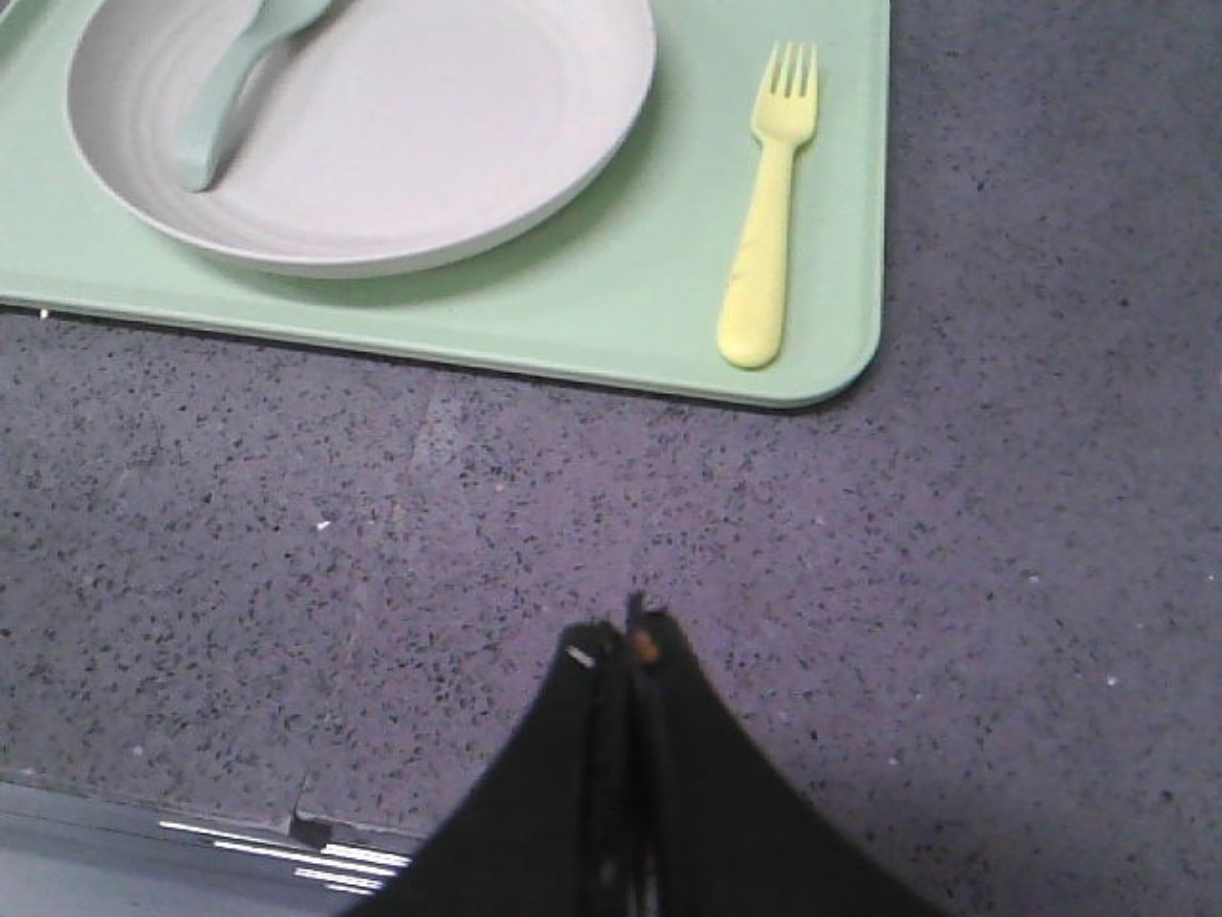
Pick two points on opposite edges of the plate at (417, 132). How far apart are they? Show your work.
True size ≈ 19.4 cm
Edges: (75, 139), (623, 139)
Apparent size = 623 - 75 = 548 px
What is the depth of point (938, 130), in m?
0.38
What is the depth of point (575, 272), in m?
0.34
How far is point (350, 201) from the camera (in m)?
0.36
